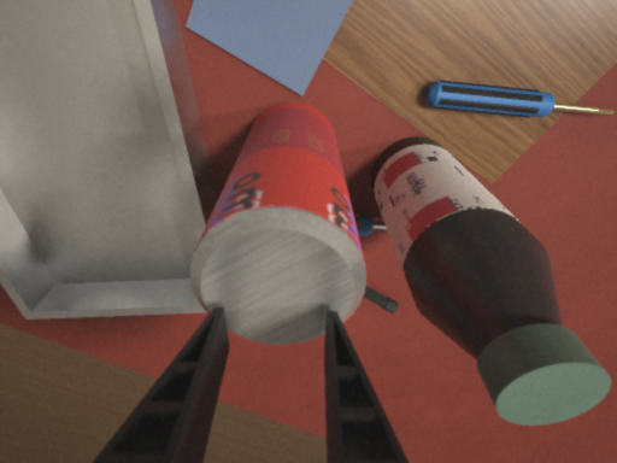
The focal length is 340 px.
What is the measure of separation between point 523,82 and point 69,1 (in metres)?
0.244

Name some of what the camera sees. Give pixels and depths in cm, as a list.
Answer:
- bottle [485,283]: 11.1 cm
- can [282,234]: 8.9 cm
- screwdriver [501,100]: 18.6 cm
- tray [99,159]: 21.4 cm

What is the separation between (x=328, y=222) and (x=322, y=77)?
0.431 ft

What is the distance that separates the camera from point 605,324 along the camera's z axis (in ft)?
0.993

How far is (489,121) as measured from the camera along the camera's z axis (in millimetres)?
205

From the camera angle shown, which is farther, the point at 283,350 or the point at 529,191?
the point at 283,350

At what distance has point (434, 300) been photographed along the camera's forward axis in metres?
0.125

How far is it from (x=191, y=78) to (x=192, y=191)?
6.2cm

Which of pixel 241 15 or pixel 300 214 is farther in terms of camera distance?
pixel 241 15

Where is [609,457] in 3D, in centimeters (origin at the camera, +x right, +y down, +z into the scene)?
(38.4, 28.8, 43.5)

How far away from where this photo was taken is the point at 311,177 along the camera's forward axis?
110mm

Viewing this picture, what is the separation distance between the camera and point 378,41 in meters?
0.182

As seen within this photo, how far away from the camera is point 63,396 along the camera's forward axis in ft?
6.161

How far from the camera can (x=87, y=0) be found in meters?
0.169

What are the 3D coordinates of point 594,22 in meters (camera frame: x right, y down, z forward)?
(0.149, -0.109, 0.178)

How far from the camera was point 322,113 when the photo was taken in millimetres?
203

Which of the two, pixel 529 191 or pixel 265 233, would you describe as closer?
pixel 265 233

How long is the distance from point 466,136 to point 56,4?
234mm
